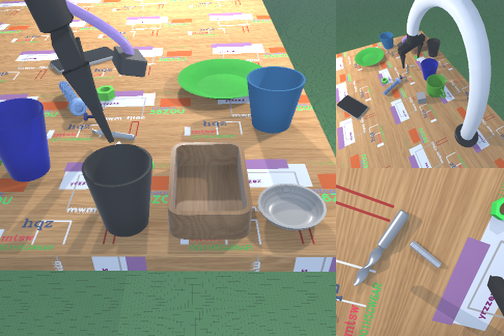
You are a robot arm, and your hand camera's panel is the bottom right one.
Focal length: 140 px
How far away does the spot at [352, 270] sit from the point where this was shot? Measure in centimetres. roughly 13.4 cm
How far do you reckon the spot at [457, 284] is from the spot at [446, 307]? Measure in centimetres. roughly 2.9 cm
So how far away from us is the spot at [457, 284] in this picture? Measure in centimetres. roughly 14.1 cm
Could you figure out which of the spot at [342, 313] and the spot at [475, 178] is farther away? the spot at [342, 313]
